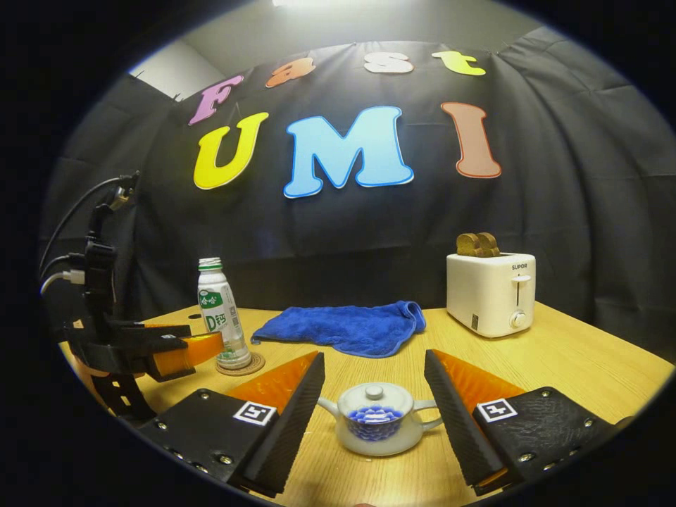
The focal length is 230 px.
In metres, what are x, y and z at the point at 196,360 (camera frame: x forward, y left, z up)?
(0.207, 0.177, -0.142)

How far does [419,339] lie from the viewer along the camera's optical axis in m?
0.390

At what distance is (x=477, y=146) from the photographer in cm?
52.6

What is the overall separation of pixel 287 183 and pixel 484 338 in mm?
659

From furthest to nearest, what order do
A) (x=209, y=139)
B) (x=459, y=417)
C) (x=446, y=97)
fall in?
1. (x=209, y=139)
2. (x=446, y=97)
3. (x=459, y=417)

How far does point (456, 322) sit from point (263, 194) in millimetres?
657

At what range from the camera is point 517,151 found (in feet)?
1.628

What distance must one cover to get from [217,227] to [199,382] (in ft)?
1.880

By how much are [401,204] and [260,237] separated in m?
0.420

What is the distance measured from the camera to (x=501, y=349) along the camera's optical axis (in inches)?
10.66

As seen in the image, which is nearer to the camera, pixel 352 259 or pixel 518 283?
pixel 518 283

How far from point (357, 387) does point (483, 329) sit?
302 millimetres

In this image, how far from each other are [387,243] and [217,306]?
17.37 inches

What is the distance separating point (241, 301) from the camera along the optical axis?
2.307 ft

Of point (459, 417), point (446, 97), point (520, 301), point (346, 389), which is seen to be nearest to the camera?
point (459, 417)

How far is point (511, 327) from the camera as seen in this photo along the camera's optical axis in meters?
0.296

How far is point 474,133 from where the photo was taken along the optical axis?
52.3cm

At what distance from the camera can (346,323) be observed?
46.2cm

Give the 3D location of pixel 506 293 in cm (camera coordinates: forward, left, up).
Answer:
(30.0, -28.2, -7.6)

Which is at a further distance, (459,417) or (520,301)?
(520,301)

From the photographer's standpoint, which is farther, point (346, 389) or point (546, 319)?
point (546, 319)

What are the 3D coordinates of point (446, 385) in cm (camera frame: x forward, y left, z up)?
(8.7, -5.3, -7.7)

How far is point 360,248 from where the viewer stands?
0.599 m
